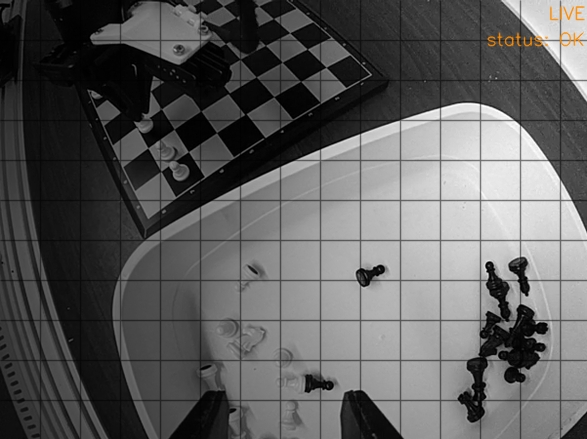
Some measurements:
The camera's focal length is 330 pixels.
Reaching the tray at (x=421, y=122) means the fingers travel 0.10 m right, 0.07 m up and 0.16 m forward.
